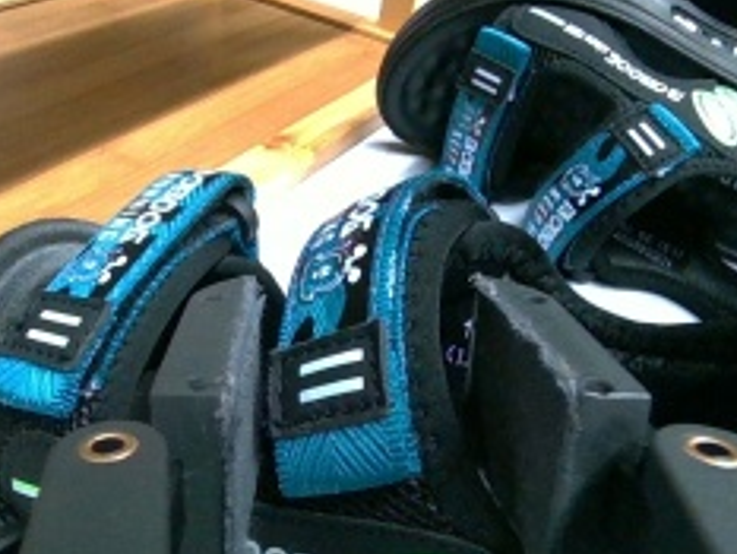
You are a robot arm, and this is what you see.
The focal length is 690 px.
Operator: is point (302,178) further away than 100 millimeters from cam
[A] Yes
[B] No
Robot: A
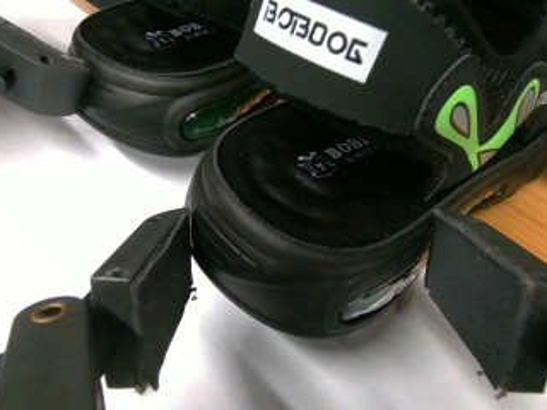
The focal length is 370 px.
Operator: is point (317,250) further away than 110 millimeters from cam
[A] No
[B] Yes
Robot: A
